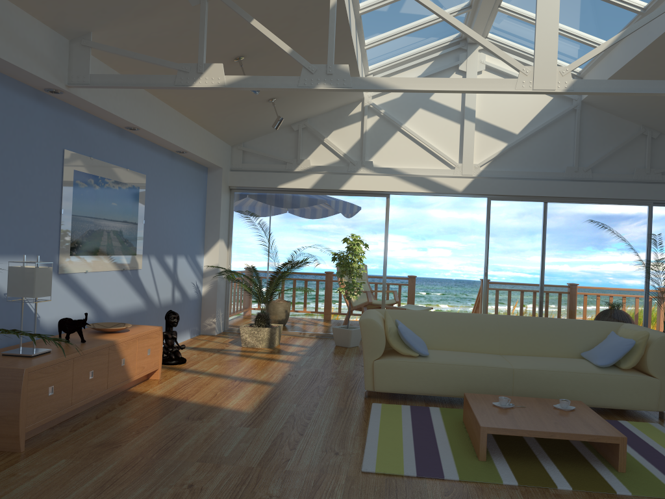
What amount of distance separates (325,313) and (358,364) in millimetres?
1891

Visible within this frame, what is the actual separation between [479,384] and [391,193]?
3.69 m

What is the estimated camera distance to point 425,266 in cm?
1417

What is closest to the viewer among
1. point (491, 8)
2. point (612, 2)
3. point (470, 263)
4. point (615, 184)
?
point (612, 2)

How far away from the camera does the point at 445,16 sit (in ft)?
12.2

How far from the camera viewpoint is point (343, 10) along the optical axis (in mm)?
4934

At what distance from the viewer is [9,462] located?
2989mm

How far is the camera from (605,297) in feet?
24.2

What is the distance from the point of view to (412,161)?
7.70 metres

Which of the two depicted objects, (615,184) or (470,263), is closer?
(615,184)

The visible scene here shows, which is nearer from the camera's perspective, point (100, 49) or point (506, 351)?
point (100, 49)

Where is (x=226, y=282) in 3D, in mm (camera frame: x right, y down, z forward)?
(-1469, 454, 7970)

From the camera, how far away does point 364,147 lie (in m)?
7.71

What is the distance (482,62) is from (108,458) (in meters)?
6.53

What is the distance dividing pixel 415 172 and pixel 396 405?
156 inches

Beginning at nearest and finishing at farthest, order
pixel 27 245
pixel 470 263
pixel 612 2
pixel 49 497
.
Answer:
1. pixel 49 497
2. pixel 27 245
3. pixel 612 2
4. pixel 470 263

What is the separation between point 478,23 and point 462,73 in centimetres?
81

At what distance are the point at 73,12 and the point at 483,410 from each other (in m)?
3.64

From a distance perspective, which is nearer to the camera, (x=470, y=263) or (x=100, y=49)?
(x=100, y=49)

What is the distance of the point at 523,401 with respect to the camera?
3.91m

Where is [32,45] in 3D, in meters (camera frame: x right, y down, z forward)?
(-1.88, -1.28, 3.60)

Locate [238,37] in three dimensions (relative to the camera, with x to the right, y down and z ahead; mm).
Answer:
(-781, -1764, 4790)

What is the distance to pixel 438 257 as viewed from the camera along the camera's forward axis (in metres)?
14.1
